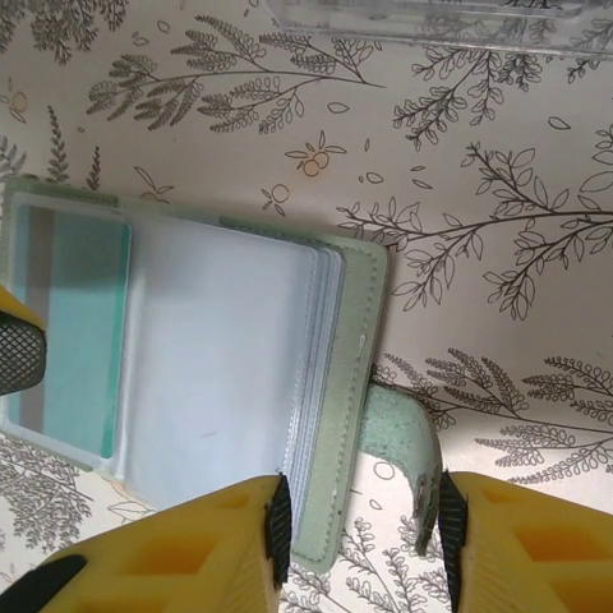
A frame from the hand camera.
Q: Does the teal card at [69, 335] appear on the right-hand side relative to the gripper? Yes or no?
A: No.
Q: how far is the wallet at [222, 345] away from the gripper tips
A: 83 millimetres.
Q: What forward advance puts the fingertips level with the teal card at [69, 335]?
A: Approximately 91 millimetres.
